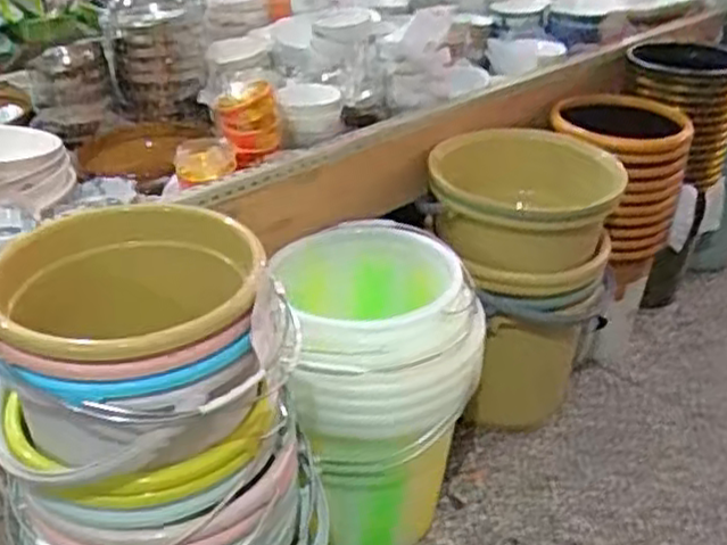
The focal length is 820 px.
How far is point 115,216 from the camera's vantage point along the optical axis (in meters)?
1.00

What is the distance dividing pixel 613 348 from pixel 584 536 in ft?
2.09

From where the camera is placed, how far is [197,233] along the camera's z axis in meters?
0.99

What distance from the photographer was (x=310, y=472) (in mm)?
1103

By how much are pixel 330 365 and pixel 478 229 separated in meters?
0.49

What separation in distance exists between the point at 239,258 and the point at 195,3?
96.4 centimetres

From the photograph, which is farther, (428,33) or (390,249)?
(428,33)

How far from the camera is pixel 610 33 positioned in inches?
90.20

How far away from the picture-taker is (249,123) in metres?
1.37

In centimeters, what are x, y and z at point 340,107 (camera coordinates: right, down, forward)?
(-4.3, -30.7, 152.7)

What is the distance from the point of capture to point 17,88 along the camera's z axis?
1.53 metres

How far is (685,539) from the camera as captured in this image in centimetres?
147.7

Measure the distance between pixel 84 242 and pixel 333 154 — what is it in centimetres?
60.6

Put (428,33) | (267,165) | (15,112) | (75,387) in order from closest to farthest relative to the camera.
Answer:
1. (75,387)
2. (267,165)
3. (15,112)
4. (428,33)

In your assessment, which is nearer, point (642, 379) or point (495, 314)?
point (495, 314)

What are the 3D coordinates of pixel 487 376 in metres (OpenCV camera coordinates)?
(0.237, 0.200, 1.597)

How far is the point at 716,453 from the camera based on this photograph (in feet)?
5.54

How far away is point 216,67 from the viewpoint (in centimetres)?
178.7

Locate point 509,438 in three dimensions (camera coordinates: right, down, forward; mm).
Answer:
(292, 335, 1671)

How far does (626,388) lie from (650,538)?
1.482 feet

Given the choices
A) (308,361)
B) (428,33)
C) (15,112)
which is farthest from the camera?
(428,33)

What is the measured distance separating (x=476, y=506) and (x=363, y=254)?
51.7cm

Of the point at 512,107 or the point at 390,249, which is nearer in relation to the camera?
the point at 390,249
